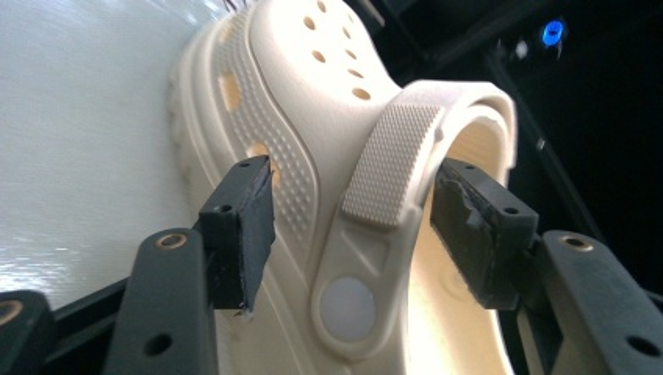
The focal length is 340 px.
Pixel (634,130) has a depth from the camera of 97 cm.
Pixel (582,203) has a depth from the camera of 102 cm.
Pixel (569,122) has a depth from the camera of 105 cm.
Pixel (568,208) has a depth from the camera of 102 cm.
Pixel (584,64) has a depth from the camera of 103 cm.
